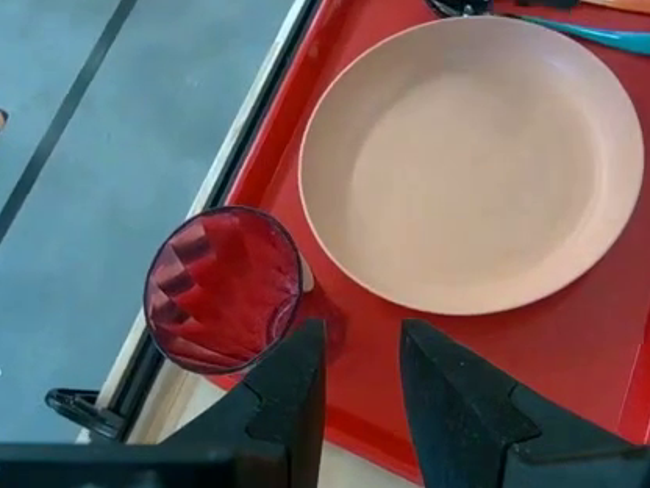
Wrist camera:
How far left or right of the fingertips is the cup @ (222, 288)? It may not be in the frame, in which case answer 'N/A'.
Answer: 2.8 inches left.
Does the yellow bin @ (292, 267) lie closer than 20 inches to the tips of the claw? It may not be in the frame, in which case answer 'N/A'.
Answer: N/A
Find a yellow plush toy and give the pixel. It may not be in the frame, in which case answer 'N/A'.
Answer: N/A
